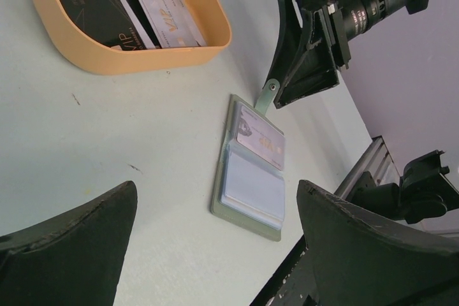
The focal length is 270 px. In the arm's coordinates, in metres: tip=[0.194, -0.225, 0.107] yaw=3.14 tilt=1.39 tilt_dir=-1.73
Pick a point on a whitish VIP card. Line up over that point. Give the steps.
Whitish VIP card: pixel (260, 137)
Where the gripper would land: (135, 218)
Error right in the image ~ 0.144 m
Error up in the image ~ 0.118 m
Image right, in the arm's axes = (cos(yaw), sin(yaw)) = (cos(3.14), sin(3.14)) = (-1.000, 0.002)
Image up, in the arm's axes = (-sin(yaw), cos(yaw)) = (-0.002, -1.000)
Move = error right * image right + error up * image up = 0.144 * (-1.000, 0.002) + 0.118 * (-0.002, -1.000) = (-0.144, -0.118) m
Goal = tip + move = (0.194, -0.225) + (-0.144, -0.118) = (0.050, -0.343) m
Length of the move = sqrt((-0.144)**2 + (-0.118)**2) = 0.186 m
Lined up to begin with (within 0.02 m)? 0.186 >= 0.02, so no
